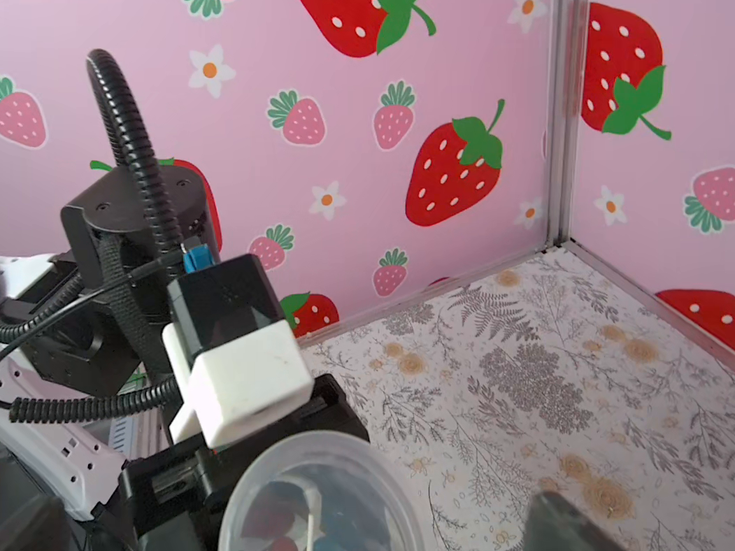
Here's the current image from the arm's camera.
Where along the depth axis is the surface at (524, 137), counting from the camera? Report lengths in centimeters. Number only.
84.3

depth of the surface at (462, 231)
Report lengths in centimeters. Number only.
89.9

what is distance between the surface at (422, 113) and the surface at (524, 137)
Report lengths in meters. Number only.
0.203

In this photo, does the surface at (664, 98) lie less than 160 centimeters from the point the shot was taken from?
Yes

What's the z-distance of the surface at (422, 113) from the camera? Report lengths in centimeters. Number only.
74.8

